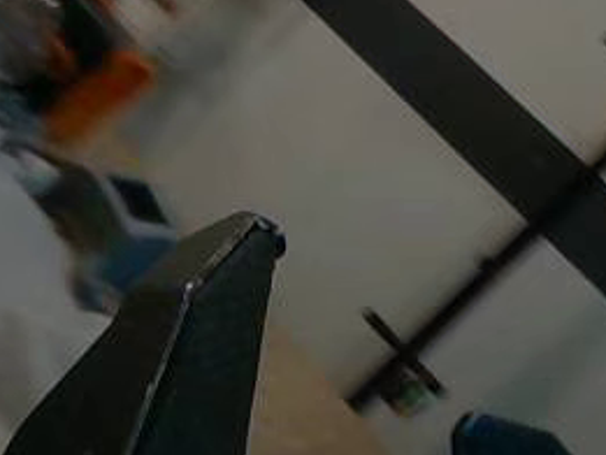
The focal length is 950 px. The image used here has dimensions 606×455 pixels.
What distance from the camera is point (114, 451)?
0.074 meters

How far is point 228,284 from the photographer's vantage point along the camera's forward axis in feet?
0.312

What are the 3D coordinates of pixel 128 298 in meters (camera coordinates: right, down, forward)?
(-0.015, 0.006, 0.090)

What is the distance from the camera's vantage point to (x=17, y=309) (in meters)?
0.435

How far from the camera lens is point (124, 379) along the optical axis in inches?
3.17

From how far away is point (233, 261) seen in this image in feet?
0.317

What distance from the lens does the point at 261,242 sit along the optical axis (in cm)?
10.5

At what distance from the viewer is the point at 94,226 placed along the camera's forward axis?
0.561m

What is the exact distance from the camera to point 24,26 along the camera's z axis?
1.995 feet

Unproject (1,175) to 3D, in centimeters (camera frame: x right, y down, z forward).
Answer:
(-15.2, -2.9, 51.7)

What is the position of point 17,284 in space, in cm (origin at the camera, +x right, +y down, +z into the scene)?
(-12.5, 2.4, 45.3)

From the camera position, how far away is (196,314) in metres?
0.088
